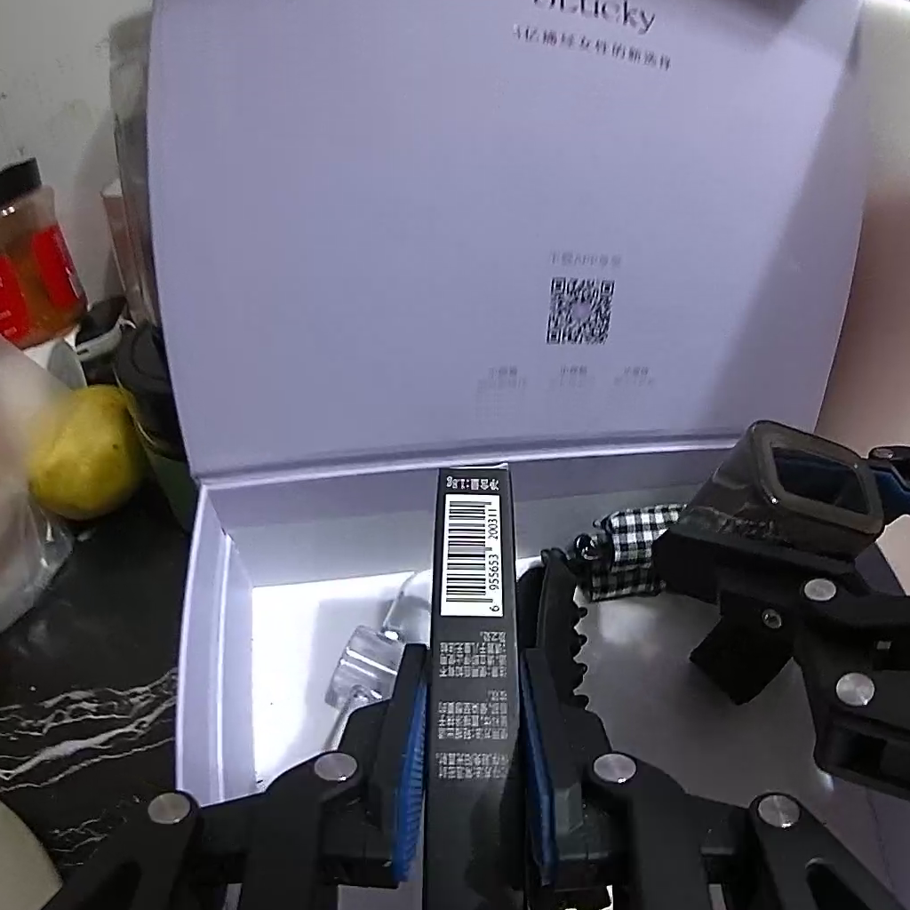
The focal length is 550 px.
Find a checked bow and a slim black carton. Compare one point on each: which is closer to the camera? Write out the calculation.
Checked bow: at (636, 543), depth ≈ 17.9 cm
Slim black carton: at (471, 677), depth ≈ 10.4 cm
Comparison: 10.4 < 17.9
Answer: slim black carton
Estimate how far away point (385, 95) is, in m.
0.099
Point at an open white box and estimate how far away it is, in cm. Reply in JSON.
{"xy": [203, 632], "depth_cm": 12.8}
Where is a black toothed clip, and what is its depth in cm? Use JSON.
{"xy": [564, 632], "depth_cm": 16.3}
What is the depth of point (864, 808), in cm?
14.7
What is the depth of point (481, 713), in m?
0.100
